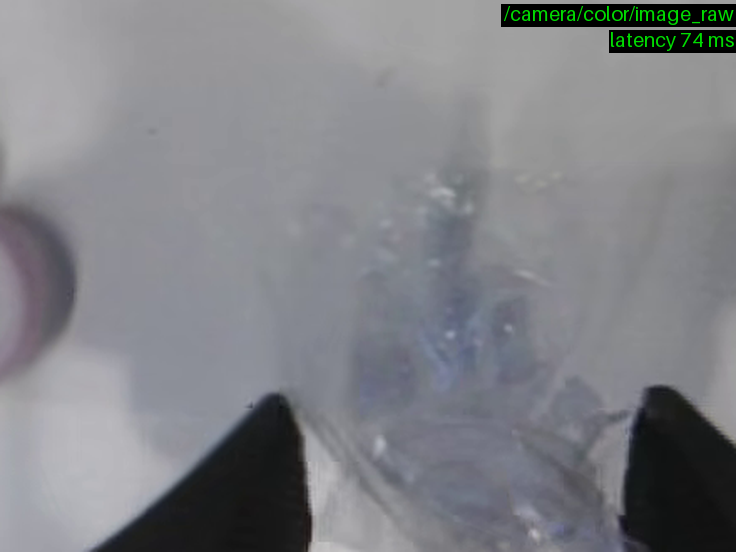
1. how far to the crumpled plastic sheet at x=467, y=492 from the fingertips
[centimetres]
approx. 1.6 cm
